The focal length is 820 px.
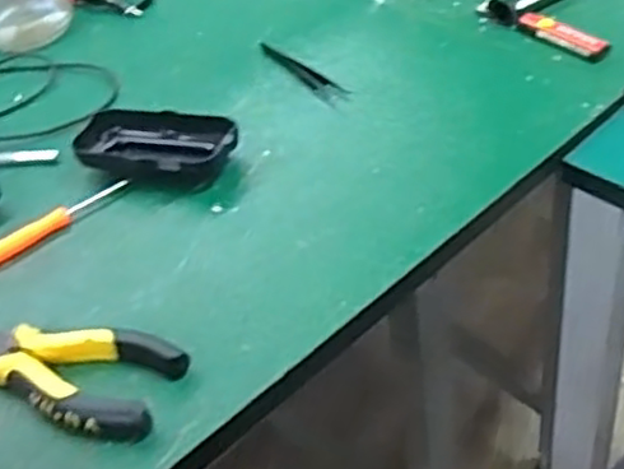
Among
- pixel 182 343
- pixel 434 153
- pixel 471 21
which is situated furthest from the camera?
pixel 471 21

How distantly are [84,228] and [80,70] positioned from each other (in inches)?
7.85

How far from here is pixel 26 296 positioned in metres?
0.506

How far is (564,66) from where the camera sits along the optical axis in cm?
60.3

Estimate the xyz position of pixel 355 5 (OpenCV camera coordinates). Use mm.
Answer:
(40, -207, 722)

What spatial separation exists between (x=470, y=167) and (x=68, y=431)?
0.281 meters

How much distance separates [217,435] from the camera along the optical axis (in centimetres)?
41.7

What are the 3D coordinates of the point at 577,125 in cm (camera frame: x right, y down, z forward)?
(18.2, -7.5, 54.8)

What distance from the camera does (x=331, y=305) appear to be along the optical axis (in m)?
0.454

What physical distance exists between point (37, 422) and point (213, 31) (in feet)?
1.290

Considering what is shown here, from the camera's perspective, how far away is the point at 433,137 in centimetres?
56.2

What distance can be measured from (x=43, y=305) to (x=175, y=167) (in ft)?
0.374

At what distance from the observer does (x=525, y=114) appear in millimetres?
565

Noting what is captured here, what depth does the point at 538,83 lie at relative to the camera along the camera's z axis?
1.941 feet

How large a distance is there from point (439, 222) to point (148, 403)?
0.193m

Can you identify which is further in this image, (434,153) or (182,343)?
(434,153)

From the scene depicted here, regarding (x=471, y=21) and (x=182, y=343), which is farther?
(x=471, y=21)

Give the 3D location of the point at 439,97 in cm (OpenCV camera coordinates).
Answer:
(9.5, -10.2, 59.7)

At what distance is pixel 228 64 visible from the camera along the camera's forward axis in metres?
0.666

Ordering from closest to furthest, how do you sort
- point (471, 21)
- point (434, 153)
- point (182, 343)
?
point (182, 343) < point (434, 153) < point (471, 21)

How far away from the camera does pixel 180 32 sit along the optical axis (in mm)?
722

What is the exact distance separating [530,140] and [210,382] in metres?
0.262

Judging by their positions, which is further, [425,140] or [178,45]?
[178,45]
